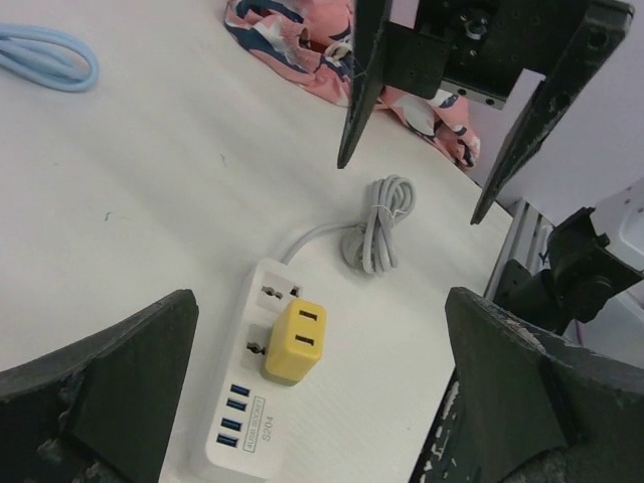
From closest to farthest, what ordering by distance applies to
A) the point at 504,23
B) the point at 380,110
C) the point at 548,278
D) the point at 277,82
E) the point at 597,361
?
the point at 597,361, the point at 504,23, the point at 548,278, the point at 277,82, the point at 380,110

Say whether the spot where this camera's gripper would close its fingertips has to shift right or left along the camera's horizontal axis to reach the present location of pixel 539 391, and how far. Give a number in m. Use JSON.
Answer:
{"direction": "right", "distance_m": 0.043}

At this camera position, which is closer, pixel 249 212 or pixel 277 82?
pixel 249 212

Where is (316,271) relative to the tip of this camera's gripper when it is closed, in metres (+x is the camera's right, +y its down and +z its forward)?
(-0.005, 0.009, 0.261)

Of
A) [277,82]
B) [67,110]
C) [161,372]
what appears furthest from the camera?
[277,82]

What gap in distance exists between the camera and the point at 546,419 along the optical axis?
8.2 centimetres

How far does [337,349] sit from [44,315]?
0.703 feet

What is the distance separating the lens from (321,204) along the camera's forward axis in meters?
0.471

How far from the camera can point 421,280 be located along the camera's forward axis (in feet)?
1.575

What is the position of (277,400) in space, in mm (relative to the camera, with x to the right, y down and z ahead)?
(-29, 103, 281)

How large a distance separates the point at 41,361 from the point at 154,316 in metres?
0.030

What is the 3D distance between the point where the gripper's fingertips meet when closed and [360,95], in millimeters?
158

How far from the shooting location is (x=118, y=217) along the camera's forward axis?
339 millimetres

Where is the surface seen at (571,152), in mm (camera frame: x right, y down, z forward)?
(401, -143, 691)

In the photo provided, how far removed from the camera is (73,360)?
0.282 ft

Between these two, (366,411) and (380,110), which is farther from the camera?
(380,110)

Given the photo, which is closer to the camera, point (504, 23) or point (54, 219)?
point (504, 23)

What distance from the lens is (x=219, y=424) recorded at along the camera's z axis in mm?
255

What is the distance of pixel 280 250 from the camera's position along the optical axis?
40.3cm

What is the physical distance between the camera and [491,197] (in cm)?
25.8

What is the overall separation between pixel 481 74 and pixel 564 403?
261 mm

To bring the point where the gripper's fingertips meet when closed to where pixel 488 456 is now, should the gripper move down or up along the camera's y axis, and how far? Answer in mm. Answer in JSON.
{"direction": "down", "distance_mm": 36}

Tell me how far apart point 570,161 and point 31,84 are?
28.71 inches

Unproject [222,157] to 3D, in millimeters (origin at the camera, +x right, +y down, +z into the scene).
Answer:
(-99, -84, 439)

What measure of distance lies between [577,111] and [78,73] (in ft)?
2.196

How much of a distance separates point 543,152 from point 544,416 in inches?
28.65

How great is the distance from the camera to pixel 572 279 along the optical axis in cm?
43.1
